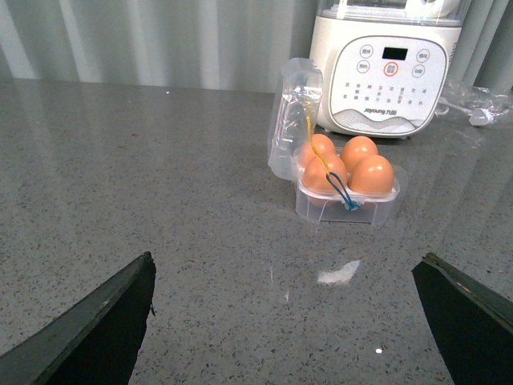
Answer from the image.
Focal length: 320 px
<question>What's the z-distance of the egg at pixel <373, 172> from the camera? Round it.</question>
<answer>About 0.30 m.</answer>
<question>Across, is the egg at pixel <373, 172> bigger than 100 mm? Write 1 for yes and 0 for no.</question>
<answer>0</answer>
